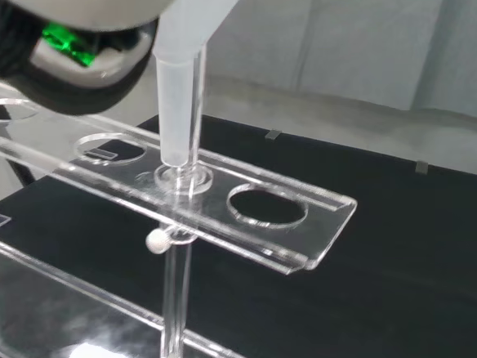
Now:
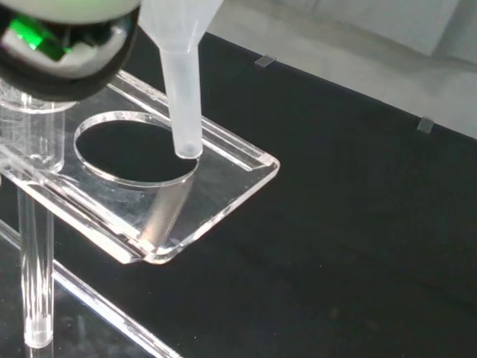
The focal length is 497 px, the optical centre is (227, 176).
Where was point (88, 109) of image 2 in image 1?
[223, 186]
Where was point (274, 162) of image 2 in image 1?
[352, 201]
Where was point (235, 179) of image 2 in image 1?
[331, 216]
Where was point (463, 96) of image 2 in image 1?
[446, 139]
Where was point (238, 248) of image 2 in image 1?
[299, 289]
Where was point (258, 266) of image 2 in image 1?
[320, 301]
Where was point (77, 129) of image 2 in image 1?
[227, 199]
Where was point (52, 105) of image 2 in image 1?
[202, 187]
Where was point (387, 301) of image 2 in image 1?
[430, 313]
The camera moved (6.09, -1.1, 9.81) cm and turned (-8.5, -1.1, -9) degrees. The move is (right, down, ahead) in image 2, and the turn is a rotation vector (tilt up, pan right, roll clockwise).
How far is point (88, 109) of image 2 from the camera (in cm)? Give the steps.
Match in image 1: (223, 186)
Lens distortion: small
Corrected for the turn = (223, 186) rotated by (8.5, 1.1, 9) degrees = (237, 112)
Shift in x = 237 − 88 = 149 px
Pixels from centre = 237 − 227 = 10 px
Depth = (focal length × move right − pixels from centre × move ahead) ÷ shift = (497 × 6.09 − 10 × 9.81) ÷ 149 = (3026.73 − 98.1) ÷ 149 = 2928.63 ÷ 149 = 19.7 cm
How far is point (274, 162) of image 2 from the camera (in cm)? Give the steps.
Match in image 1: (352, 201)
Lens distortion: small
Corrected for the turn = (352, 201) rotated by (8.5, 1.1, 9) degrees = (363, 148)
Shift in x = 363 − 274 = 89 px
Pixels from centre = 363 − 227 = 136 px
Depth = (focal length × move right − pixels from centre × move ahead) ÷ shift = (497 × 6.09 − 136 × 9.81) ÷ 89 = (3026.73 − 1334.16) ÷ 89 = 1692.57 ÷ 89 = 19.0 cm
